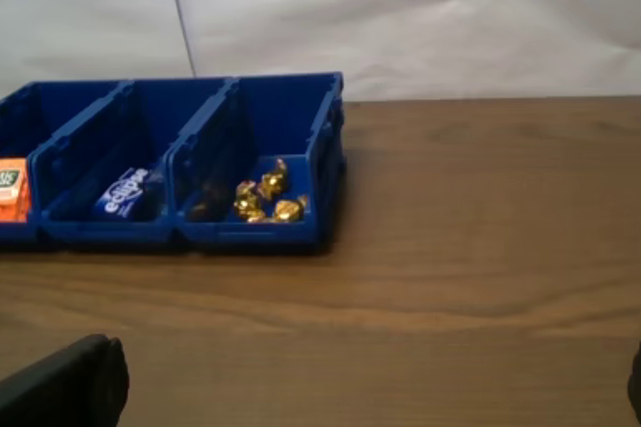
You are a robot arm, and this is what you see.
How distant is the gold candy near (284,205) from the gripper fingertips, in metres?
0.33
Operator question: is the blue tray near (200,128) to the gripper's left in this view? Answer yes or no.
yes
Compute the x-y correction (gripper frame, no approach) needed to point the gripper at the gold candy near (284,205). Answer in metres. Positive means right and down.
[-0.08, 0.15]
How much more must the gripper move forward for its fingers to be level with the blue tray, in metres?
0.29
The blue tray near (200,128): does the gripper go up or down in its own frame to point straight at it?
down
